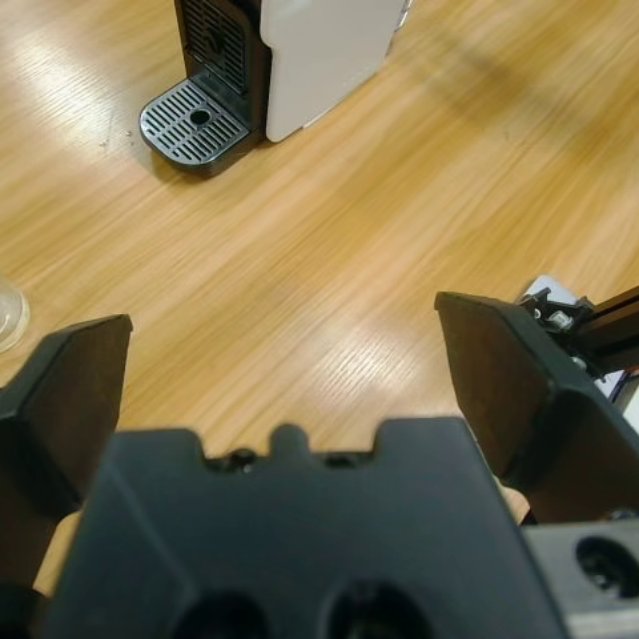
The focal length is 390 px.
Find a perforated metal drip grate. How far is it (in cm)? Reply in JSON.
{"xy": [184, 123], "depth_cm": 35.7}
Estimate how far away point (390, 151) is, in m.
0.406
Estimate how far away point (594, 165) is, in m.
0.434
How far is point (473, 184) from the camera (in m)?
0.407
